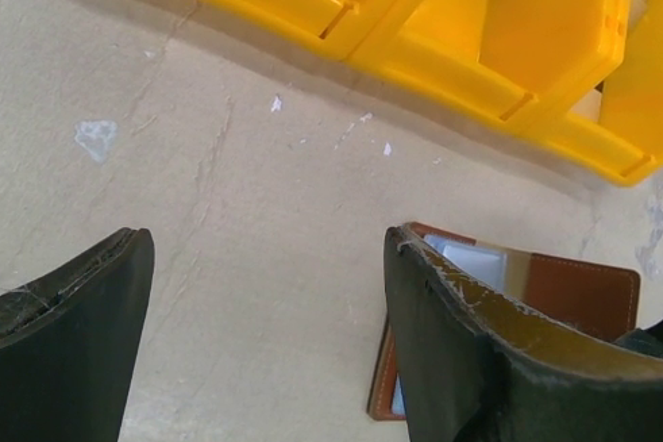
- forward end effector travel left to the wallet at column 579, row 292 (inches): 3
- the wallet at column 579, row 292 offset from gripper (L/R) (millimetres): 172 right
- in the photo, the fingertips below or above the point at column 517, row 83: below
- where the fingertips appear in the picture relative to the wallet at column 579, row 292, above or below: above
